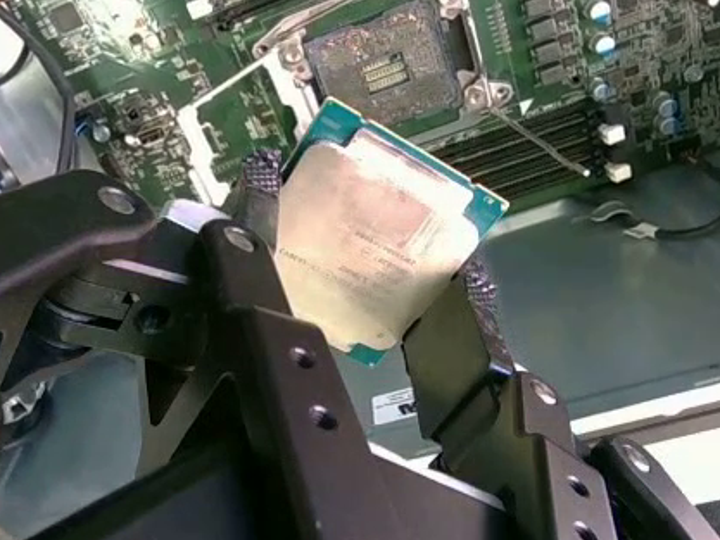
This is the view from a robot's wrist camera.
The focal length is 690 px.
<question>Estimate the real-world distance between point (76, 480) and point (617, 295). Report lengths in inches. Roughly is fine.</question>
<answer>Around 10 inches, point to point.</answer>
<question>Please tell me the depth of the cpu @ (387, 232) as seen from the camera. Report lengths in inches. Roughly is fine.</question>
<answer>The depth is 6 inches.</answer>
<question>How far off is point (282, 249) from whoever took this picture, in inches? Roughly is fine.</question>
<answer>6 inches.</answer>
